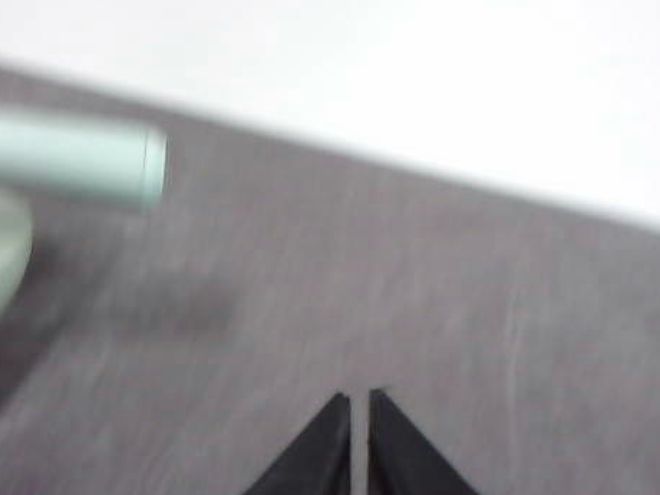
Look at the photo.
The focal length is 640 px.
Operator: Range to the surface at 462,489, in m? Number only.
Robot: 0.084
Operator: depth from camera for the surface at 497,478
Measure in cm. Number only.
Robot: 32.8
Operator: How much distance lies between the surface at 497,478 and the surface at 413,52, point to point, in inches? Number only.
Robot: 19.1
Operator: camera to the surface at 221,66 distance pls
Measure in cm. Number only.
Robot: 70.3
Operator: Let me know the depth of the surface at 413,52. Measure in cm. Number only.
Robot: 68.8
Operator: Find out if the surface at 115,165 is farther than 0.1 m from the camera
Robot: yes
